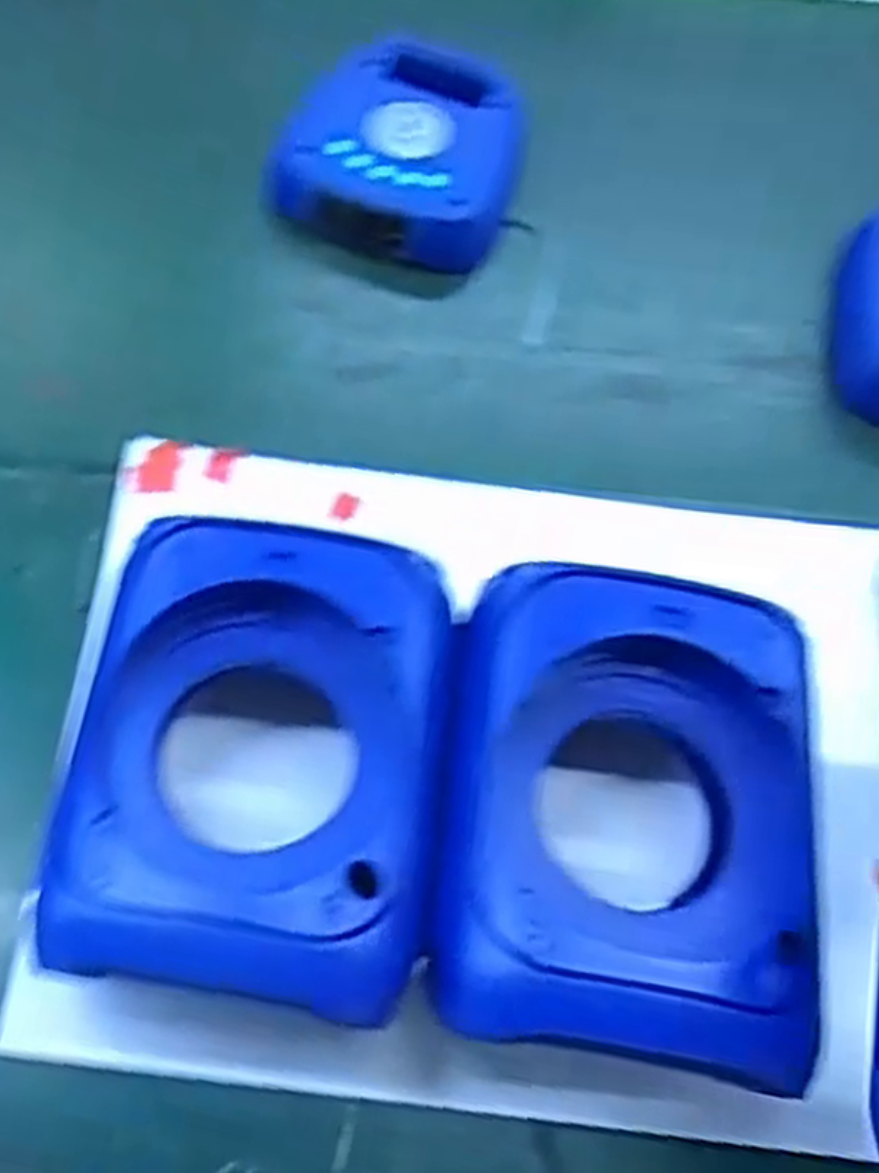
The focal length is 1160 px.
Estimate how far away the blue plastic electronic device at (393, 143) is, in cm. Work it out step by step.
Opposite edges: (287, 120), (512, 197)
Real span ≈ 16.5 cm
Span in pixels = √((512 − 287)² + (197 − 120)²) = 238 px
Distance = focal length × real span / span in pixels = 1160 × 16.5 / 238 = 80.4 cm
